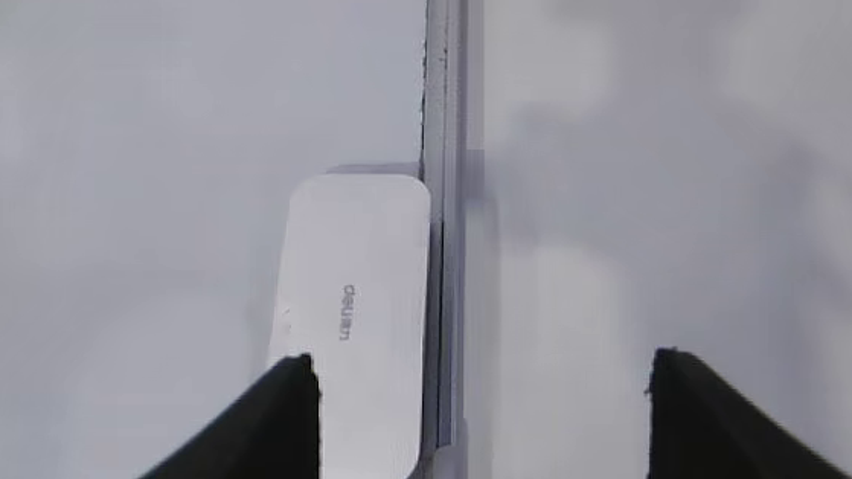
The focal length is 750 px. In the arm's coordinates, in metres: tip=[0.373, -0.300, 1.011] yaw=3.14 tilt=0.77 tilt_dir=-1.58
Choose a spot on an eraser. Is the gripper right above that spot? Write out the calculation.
Eraser: at (351, 331)
Going straight down, the gripper lands at: (471, 469)
Gap right in the image ≈ -0.048 m
Gap up in the image ≈ 0.052 m
Image right, in the arm's axes = (cos(yaw), sin(yaw)) = (cos(3.14), sin(3.14)) = (-1.000, 0.002)
Image up, in the arm's axes = (-sin(yaw), cos(yaw)) = (-0.002, -1.000)
Move = gap right × image right + gap up × image up = -0.048 × (-1.000, 0.002) + 0.052 × (-0.002, -1.000) = (0.048, -0.052) m
New position = tip + move = (0.373, -0.300) + (0.048, -0.052) = (0.421, -0.352) m
Distance to move = √(0.048² + (-0.052)²) = 0.071 m
Lined up (within 0.02 m)? 0.071 ≥ 0.02, so no
